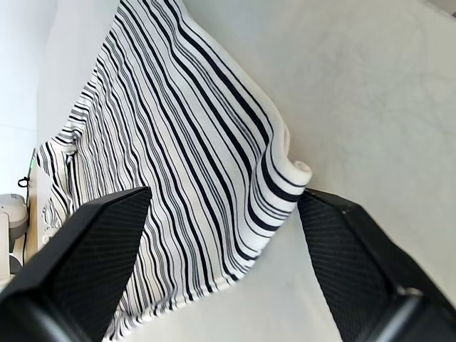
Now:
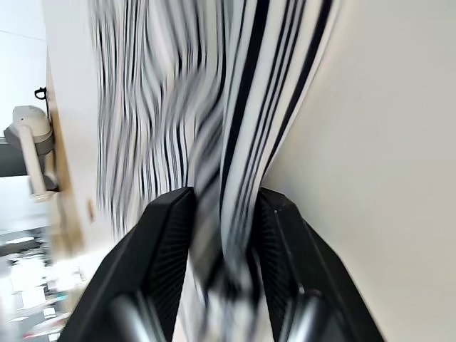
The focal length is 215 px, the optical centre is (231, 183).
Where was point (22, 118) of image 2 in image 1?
[2, 206]
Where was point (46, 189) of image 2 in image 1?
[10, 272]
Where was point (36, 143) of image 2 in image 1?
[11, 228]
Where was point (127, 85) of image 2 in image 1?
hidden
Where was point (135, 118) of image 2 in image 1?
hidden
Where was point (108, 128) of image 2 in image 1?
hidden
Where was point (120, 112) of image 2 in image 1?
hidden
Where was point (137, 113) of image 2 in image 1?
hidden
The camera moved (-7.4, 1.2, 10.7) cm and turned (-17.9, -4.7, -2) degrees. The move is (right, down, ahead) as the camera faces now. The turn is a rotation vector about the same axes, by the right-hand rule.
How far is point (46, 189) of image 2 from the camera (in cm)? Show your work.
Same point in image 1: (10, 272)
Lens distortion: small
Corrected for the turn = (10, 272) rotated by (17.9, 4.7, 2) degrees = (54, 190)
Shift in x = 54 − 46 = 8 px, too small to triangulate
Depth by eye ≈ 63.3 cm
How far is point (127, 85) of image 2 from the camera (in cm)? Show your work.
Same point in image 1: hidden, so can't triangulate
Depth by eye ≈ 16.3 cm
